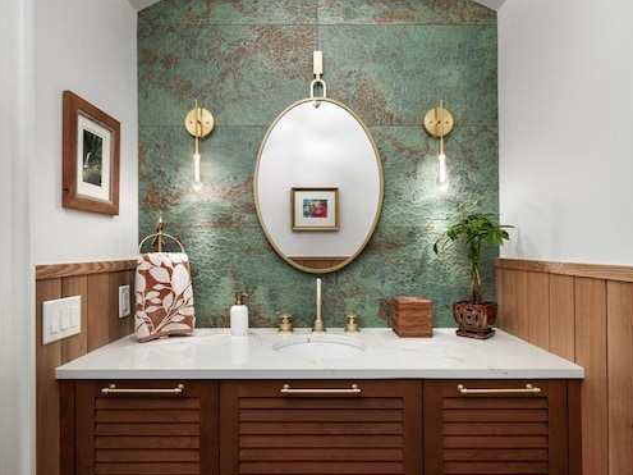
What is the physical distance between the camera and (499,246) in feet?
6.25

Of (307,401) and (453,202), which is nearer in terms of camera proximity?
(307,401)

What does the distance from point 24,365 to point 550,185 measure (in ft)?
5.78

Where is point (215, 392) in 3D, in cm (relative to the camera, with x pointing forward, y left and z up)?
(128, 31, -47)

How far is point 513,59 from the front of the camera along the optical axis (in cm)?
179

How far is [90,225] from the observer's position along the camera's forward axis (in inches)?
60.9

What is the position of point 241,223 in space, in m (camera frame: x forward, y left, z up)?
(1.93, 0.34, 0.06)

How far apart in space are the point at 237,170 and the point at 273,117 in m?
0.29

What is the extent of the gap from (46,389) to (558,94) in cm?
189

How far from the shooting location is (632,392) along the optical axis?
3.48 feet

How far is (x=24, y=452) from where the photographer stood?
3.86ft

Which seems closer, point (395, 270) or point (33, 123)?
point (33, 123)

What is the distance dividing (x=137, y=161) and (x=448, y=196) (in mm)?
1416

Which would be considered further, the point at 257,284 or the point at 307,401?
the point at 257,284

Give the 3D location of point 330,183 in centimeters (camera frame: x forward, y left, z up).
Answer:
(191, -6, 24)

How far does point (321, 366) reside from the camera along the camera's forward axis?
1275mm

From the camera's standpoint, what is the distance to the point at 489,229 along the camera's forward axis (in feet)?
5.48

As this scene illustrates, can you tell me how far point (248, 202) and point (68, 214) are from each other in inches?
28.9

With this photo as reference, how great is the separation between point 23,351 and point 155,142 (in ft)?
3.52

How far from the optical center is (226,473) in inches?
49.8

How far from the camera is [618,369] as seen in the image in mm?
1110
